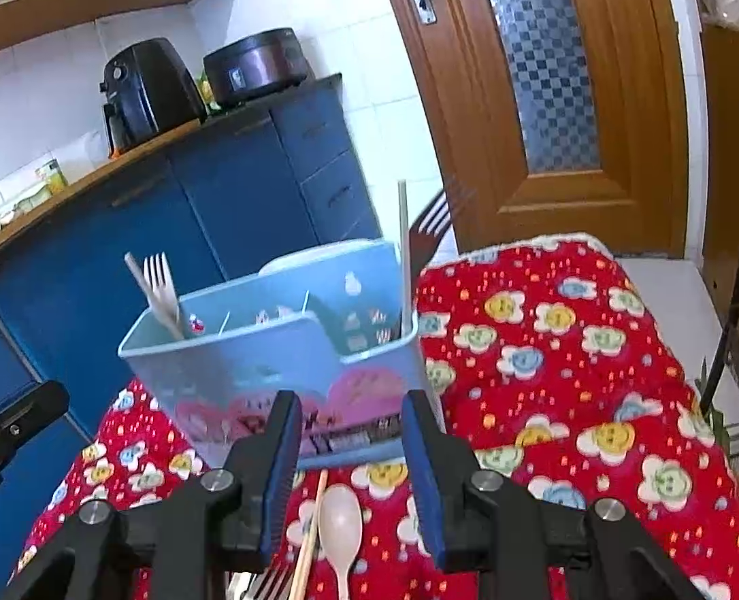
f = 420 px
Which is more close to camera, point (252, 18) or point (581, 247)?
Point (581, 247)
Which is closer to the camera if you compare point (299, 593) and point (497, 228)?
Point (299, 593)
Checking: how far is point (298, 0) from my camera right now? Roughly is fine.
Roughly 117cm
